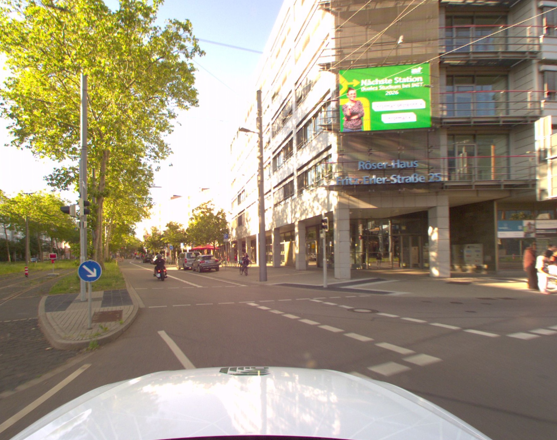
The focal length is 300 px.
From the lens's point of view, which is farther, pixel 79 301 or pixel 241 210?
pixel 241 210

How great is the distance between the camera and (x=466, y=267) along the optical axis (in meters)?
20.0

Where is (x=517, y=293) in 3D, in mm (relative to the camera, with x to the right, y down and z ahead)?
(7805, 2467, 10884)

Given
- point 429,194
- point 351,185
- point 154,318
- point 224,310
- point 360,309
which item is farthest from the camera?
point 429,194

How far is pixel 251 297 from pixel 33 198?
2159 inches

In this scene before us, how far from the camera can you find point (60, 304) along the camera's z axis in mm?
7043

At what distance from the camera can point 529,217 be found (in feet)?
65.0

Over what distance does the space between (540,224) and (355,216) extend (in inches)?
411

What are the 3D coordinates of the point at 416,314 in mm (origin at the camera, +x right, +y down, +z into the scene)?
(2903, 2013, 6713)

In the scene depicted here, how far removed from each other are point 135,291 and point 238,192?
122 ft

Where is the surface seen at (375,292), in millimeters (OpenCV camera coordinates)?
(3351, 2556, 10976)

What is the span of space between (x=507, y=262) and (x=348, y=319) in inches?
697

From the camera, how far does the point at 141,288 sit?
1045cm

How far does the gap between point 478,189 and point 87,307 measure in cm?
1977

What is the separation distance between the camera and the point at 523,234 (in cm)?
1966

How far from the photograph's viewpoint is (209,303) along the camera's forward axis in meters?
7.63

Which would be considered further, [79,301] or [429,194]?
[429,194]

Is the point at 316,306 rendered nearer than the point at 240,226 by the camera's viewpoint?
Yes

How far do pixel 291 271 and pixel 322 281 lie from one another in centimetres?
506

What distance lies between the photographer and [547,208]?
20017mm

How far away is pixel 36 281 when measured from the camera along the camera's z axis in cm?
1486

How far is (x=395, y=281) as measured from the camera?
46.4 ft

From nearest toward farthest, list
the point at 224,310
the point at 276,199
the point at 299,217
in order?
1. the point at 224,310
2. the point at 299,217
3. the point at 276,199
